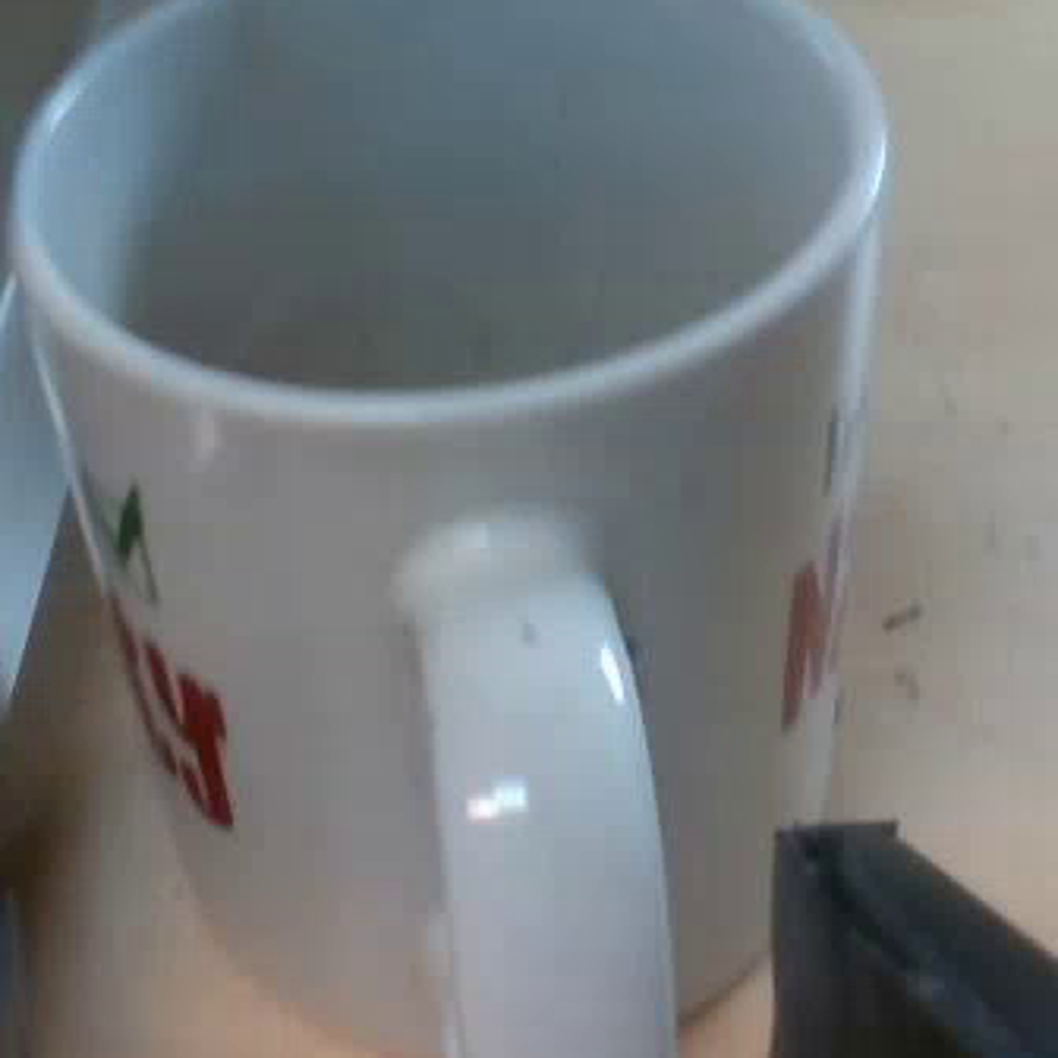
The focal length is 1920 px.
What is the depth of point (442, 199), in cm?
21.9
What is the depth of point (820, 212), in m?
0.178
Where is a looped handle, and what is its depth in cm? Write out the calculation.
Location: (558, 870)
Endpoints: (446, 910), (665, 887)
Size in pixels = sqrt((665 - 446)^2 + (910 - 887)^2) = 220 px
Physical size ≈ 1.6 cm
Depth = focal length * physical size / size in pixels = 1920 * 1.6 / 220 = 14.0 cm
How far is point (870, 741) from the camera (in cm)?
24.4
